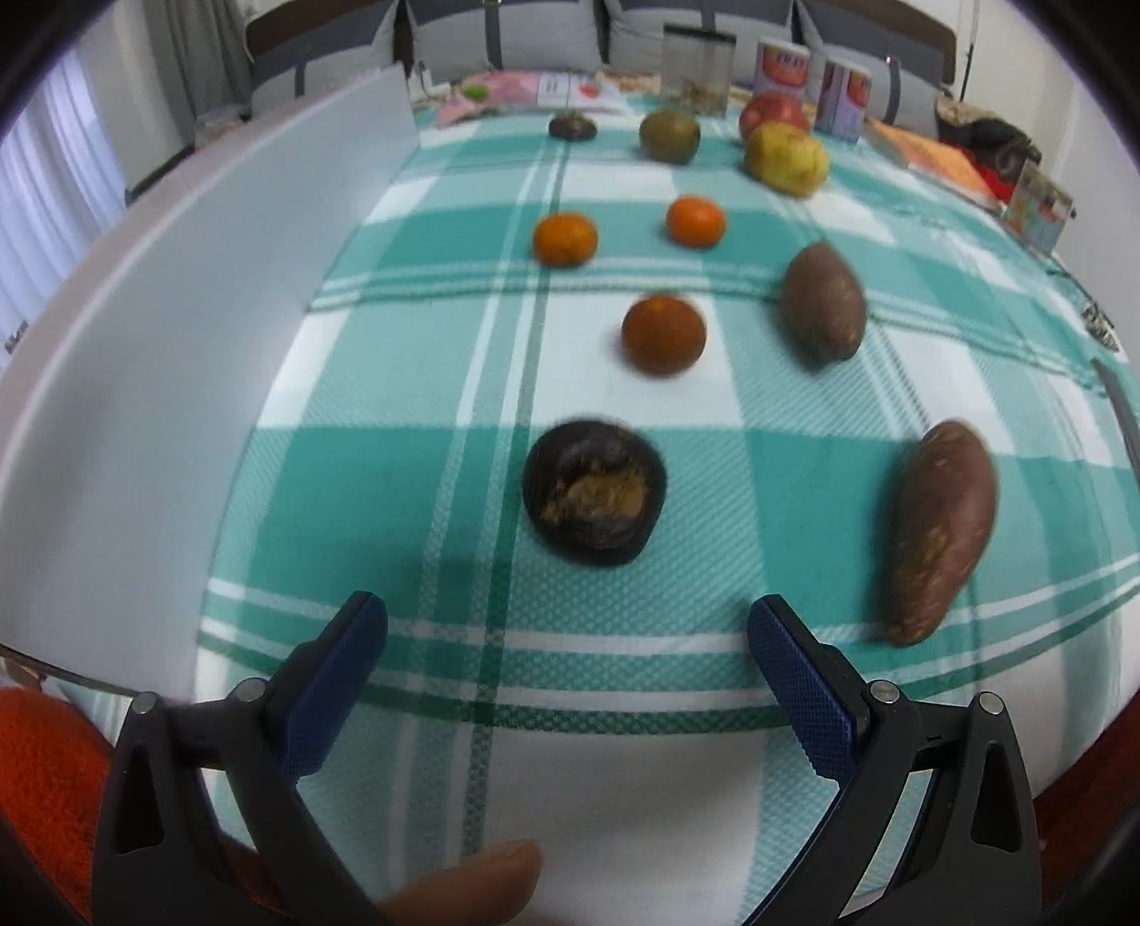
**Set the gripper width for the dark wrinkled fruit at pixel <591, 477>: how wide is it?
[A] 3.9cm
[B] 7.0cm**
[A] 3.9cm

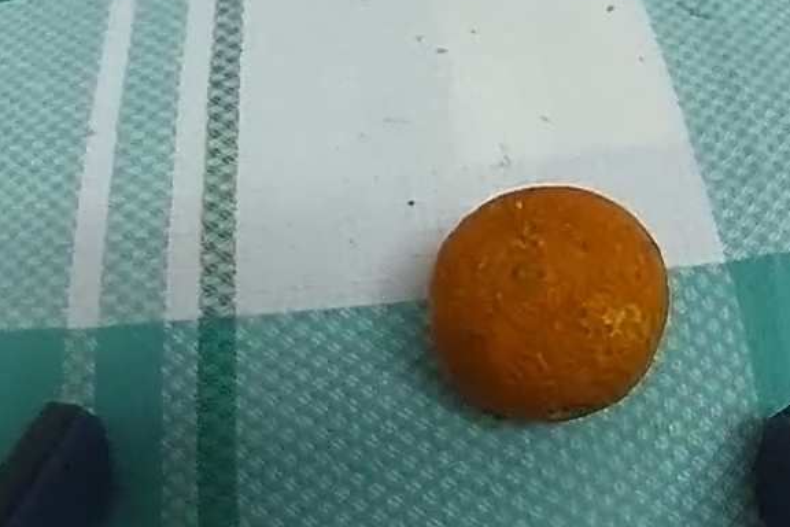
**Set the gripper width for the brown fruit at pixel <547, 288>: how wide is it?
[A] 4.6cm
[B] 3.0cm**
[B] 3.0cm

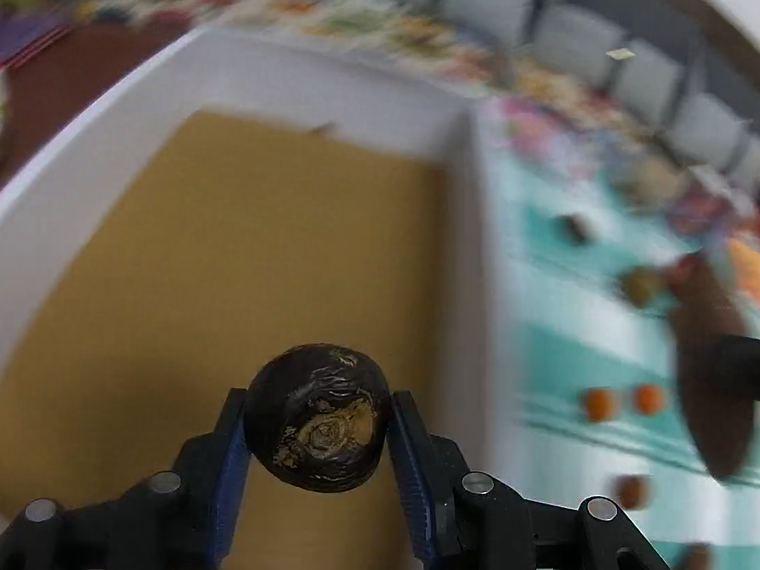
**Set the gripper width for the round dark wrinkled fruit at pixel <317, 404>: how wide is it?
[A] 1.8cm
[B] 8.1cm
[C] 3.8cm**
[C] 3.8cm

